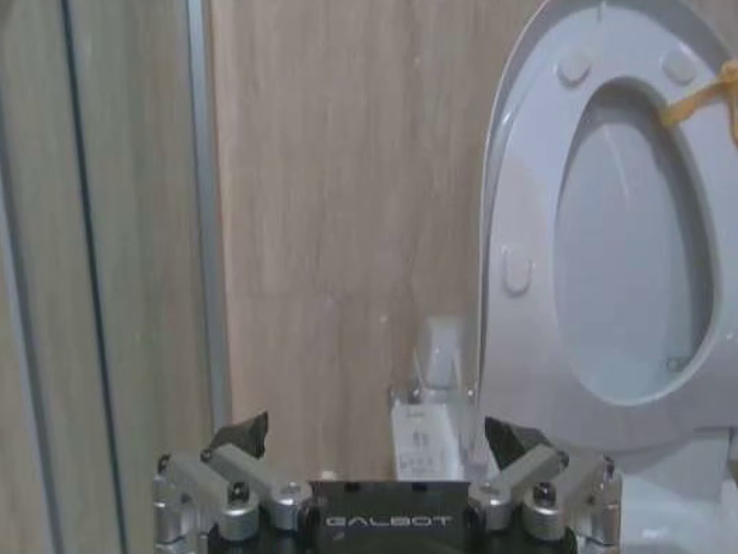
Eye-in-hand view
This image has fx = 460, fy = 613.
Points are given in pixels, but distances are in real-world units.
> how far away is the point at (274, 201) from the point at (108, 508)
Approximately 0.436 m.
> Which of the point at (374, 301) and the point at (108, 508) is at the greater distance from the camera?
The point at (374, 301).
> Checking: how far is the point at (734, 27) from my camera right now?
Approximately 0.785 m.
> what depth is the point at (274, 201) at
Approximately 0.778 m.
